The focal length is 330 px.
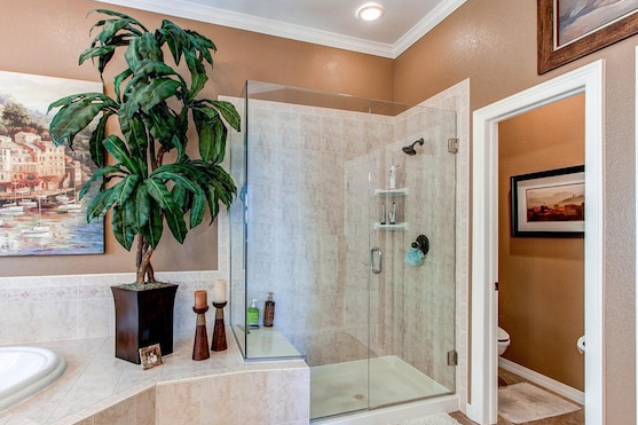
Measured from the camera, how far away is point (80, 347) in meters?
2.02

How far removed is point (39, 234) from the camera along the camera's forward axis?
2104mm

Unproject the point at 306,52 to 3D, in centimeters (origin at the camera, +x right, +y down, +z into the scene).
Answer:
(-11, -136, 283)

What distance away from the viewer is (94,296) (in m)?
2.19

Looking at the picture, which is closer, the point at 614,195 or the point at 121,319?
the point at 614,195

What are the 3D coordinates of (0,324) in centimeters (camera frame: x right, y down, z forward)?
(-200, 71, 201)

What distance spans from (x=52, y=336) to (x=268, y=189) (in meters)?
1.74

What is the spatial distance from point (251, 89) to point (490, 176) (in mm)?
1712

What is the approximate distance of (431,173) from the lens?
263 cm

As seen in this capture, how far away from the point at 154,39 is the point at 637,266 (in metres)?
2.59

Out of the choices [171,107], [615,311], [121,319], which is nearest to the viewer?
[615,311]

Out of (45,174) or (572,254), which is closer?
(45,174)

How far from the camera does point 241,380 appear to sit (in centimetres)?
172

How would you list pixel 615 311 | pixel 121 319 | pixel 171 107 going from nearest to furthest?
pixel 615 311 → pixel 121 319 → pixel 171 107

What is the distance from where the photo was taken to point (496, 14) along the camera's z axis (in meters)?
2.10

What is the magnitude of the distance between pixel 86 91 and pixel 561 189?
11.9 ft

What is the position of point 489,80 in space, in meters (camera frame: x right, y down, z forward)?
(1.09, -0.84, 2.14)

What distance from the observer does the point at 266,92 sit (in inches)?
96.5

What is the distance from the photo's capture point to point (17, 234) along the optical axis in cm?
206

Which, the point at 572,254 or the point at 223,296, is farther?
the point at 572,254

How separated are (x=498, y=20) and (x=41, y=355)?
10.9ft

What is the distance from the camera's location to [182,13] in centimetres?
248

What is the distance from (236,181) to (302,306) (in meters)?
1.14
